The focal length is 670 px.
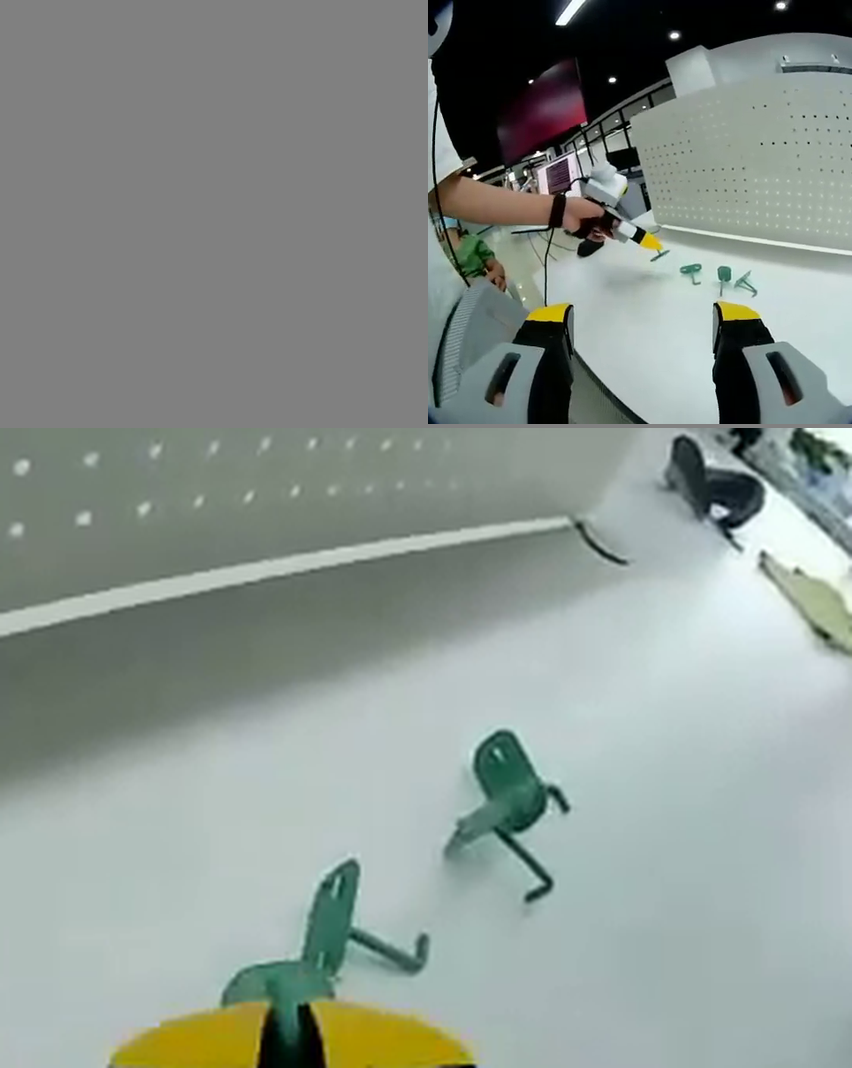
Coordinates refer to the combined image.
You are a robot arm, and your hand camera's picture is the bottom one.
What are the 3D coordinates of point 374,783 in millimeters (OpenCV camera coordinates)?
(-20, 14, 258)

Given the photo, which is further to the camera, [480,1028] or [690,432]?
[690,432]

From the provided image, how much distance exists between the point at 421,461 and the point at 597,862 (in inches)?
8.70

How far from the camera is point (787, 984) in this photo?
0.297 m

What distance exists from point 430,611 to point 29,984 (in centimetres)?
27.3

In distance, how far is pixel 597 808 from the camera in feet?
1.023

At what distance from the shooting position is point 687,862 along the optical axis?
31.8cm

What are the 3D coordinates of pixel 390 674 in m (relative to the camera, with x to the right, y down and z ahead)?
(-0.016, -0.034, 0.306)

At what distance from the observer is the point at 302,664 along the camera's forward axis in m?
0.283

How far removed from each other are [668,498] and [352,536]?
0.642 metres

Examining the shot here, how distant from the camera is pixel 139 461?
207 mm

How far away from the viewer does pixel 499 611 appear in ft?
1.280

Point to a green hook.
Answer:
(327, 953)

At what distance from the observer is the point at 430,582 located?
37.7 centimetres

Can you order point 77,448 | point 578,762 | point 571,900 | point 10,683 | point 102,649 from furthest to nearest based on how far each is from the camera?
point 578,762, point 571,900, point 102,649, point 10,683, point 77,448

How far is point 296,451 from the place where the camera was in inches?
10.32

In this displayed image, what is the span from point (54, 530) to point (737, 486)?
927 millimetres

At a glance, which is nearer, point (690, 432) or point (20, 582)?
point (20, 582)
